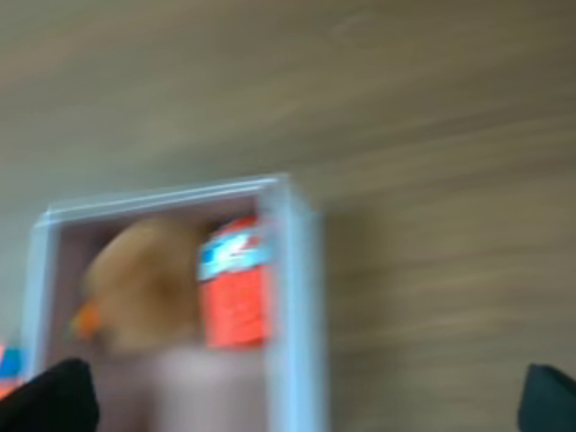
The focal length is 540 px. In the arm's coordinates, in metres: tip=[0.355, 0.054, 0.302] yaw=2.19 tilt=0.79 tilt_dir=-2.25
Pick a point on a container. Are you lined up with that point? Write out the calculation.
Container: at (214, 422)
Spot straight below the gripper: (424, 373)
Error right in the image ≈ -0.165 m
Error up in the image ≈ -0.038 m
Image right, in the arm's axes = (cos(yaw), sin(yaw)) = (cos(2.19), sin(2.19)) = (-0.580, 0.814)
Image up, in the arm's axes = (-sin(yaw), cos(yaw)) = (-0.814, -0.580)
Move = error right × image right + error up × image up = -0.165 × (-0.580, 0.814) + (-0.038) × (-0.814, -0.580) = (0.127, -0.112) m
New position = tip + move = (0.355, 0.054) + (0.127, -0.112) = (0.482, -0.058) m
Distance to move = √(0.127² + (-0.112)²) = 0.169 m
Lined up (within 0.02 m)? 0.169 ≥ 0.02, so no
